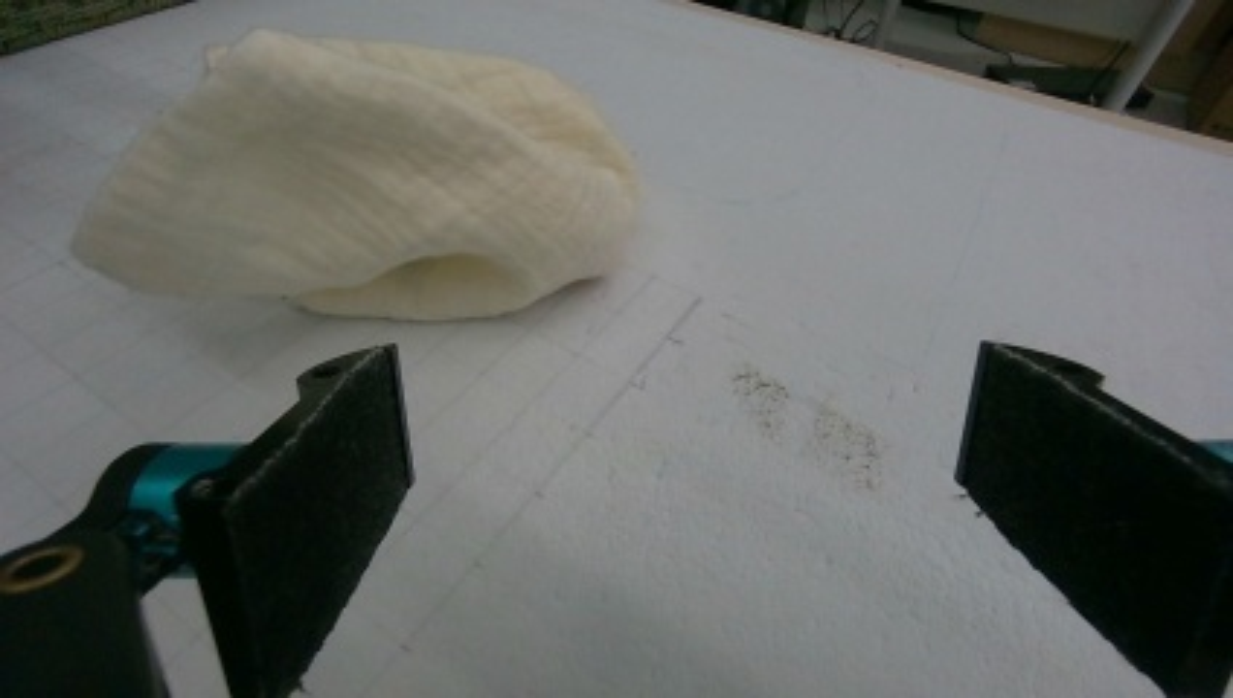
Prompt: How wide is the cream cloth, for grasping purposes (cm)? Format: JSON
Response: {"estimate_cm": 8.2}

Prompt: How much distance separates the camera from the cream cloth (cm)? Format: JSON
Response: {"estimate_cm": 17.0}

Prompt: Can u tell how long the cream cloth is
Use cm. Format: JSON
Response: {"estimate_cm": 14.1}

